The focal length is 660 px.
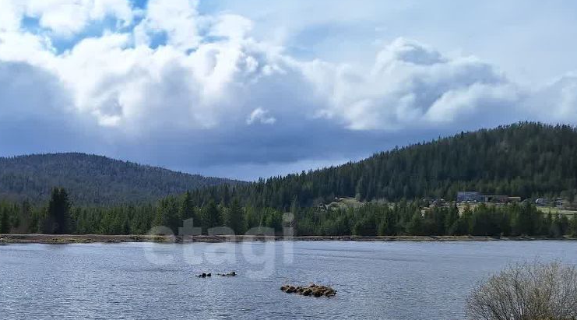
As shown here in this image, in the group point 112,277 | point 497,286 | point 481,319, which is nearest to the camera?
point 497,286

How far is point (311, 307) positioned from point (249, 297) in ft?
28.6

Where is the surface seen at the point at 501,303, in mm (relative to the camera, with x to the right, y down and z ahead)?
(12694, 8638, 41589)

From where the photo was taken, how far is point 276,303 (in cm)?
5876

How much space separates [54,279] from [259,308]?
31.2 m

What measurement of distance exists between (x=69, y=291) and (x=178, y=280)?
1614 centimetres

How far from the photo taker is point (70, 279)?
73780 mm

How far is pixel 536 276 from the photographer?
4013 cm

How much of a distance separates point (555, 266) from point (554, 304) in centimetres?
254

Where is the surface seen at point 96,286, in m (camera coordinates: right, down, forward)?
(-19.91, 13.23, 67.39)

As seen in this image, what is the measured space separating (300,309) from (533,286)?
830 inches

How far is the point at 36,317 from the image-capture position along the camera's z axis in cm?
4738

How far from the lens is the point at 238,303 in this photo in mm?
58295

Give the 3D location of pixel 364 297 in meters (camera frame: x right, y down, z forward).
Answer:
(7.09, 13.02, 63.81)

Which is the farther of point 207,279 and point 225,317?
point 207,279

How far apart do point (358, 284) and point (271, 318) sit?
2678 centimetres

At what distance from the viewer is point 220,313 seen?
5175 centimetres

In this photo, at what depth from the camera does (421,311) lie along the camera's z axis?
55293 millimetres

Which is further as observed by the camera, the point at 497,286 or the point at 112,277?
the point at 112,277

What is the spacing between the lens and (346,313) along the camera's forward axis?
5373 centimetres

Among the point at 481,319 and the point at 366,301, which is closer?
the point at 481,319

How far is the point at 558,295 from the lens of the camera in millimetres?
39653

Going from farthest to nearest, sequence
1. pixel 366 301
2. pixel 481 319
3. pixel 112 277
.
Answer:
pixel 112 277 → pixel 366 301 → pixel 481 319
